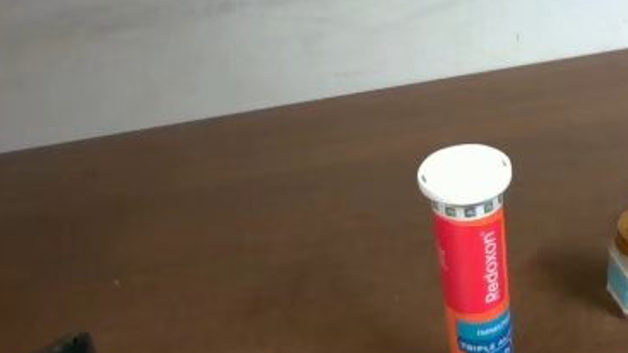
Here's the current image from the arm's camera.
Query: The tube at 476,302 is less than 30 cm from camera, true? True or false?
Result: true
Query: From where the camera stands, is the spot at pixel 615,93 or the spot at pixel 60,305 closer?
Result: the spot at pixel 60,305
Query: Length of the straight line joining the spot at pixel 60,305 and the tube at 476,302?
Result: 32.5 cm
